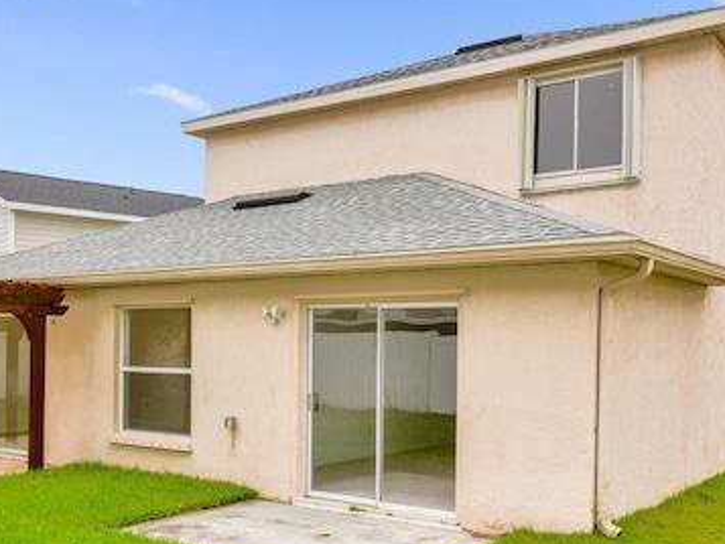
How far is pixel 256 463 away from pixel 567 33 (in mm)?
7829

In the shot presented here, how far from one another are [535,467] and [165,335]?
5336 millimetres

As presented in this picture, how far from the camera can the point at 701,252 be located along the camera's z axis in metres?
10.4

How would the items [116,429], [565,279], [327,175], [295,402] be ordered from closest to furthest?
[565,279] < [295,402] < [116,429] < [327,175]

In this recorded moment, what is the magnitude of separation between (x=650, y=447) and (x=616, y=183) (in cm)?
346

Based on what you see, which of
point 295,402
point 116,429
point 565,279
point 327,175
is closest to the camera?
point 565,279

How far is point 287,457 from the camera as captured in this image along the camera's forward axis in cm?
930

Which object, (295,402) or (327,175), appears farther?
(327,175)

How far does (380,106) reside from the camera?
13084 millimetres

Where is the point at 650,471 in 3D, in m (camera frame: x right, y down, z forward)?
(3.14, 2.21, 8.99)

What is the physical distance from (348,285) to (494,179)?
3687 millimetres

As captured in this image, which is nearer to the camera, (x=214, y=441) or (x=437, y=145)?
(x=214, y=441)

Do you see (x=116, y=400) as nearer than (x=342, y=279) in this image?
No

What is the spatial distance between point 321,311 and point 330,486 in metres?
2.06

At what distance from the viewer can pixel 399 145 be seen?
12901mm

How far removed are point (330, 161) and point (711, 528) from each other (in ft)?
26.5

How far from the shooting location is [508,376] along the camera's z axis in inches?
317

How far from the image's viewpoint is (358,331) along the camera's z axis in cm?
908

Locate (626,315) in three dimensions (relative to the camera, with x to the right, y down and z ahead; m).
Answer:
(2.63, 0.45, 8.30)

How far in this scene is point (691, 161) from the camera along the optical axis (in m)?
10.5

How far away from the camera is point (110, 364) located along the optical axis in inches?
435

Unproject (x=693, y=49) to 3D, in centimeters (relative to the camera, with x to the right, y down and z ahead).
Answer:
(409, -276, 1064)

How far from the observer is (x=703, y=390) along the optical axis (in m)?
10.9
